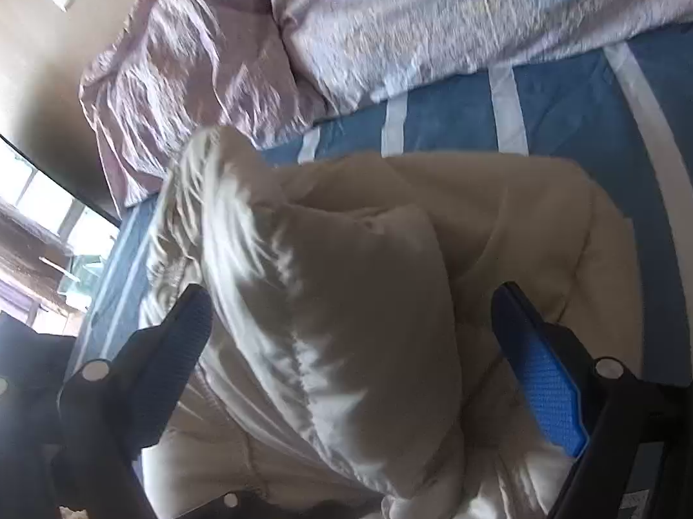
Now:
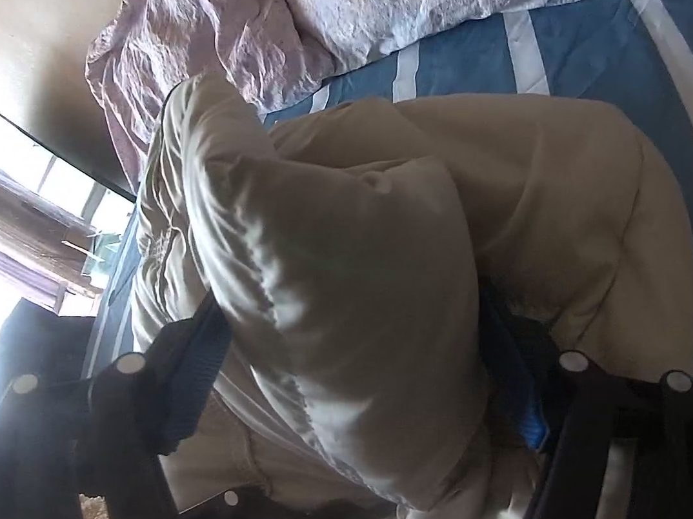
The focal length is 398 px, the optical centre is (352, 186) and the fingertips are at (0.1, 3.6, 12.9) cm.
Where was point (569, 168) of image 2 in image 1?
[529, 216]
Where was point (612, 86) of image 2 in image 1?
[586, 142]
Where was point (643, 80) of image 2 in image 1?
[614, 137]
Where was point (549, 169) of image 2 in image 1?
[512, 217]
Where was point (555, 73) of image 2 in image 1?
[533, 128]
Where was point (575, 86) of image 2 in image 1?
[551, 141]
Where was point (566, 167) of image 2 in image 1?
[526, 215]
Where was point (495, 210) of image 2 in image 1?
[467, 249]
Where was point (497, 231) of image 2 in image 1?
[469, 267]
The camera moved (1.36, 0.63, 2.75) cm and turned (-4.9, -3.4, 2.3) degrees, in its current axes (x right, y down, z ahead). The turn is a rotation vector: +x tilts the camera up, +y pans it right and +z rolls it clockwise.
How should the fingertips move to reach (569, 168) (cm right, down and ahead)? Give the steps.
Match in image 1: (529, 216)
Lens distortion: too large to triangulate
Depth ≈ 11.1 cm
Right of the camera ≈ 6.8 cm
Down from the camera ≈ -0.6 cm
From the fingertips = (right, down, depth) − fingertips = (6.8, -0.6, 11.1) − (0.1, 3.6, 12.9) = (6.7, -4.2, -1.8) cm
Between the fingers? no
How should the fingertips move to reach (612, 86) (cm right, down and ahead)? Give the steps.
Match in image 1: (586, 142)
Lens distortion: too large to triangulate
Depth ≈ 24.8 cm
Right of the camera ≈ 19.8 cm
Down from the camera ≈ -7.6 cm
From the fingertips = (right, down, depth) − fingertips = (19.8, -7.6, 24.8) − (0.1, 3.6, 12.9) = (19.7, -11.2, 11.9) cm
Between the fingers? no
